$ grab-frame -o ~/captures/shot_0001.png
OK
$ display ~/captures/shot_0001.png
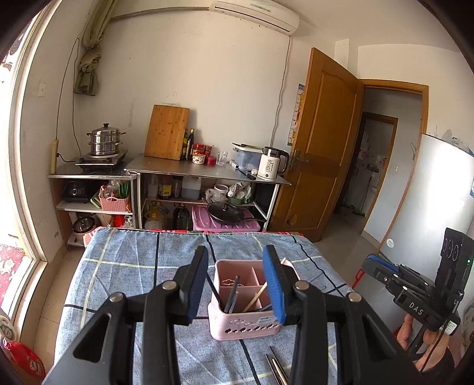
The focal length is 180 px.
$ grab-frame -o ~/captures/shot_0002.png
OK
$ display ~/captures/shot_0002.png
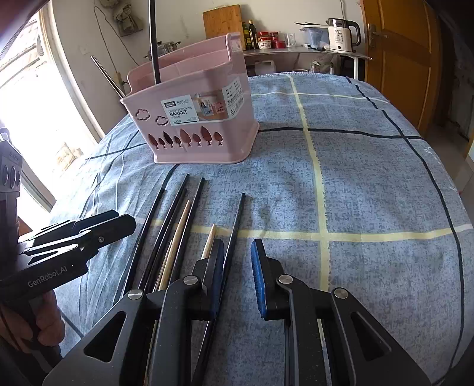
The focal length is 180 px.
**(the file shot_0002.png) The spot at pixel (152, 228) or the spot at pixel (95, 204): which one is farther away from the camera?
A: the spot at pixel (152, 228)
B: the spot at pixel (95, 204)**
B

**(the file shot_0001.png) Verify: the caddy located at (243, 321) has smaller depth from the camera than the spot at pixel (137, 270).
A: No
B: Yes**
B

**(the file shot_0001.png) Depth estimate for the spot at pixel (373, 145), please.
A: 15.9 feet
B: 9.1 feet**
B

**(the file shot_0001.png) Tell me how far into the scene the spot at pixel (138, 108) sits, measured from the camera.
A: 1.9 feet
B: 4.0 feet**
B

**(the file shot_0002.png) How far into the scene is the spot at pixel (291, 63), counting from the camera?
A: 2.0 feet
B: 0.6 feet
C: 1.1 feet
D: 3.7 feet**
D

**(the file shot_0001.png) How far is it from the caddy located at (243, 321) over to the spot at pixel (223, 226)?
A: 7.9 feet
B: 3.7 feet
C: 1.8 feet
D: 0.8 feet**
B

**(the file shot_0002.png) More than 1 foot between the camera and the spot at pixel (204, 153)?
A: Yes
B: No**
B

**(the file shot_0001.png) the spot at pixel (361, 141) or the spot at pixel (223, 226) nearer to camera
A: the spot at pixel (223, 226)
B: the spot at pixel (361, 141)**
A

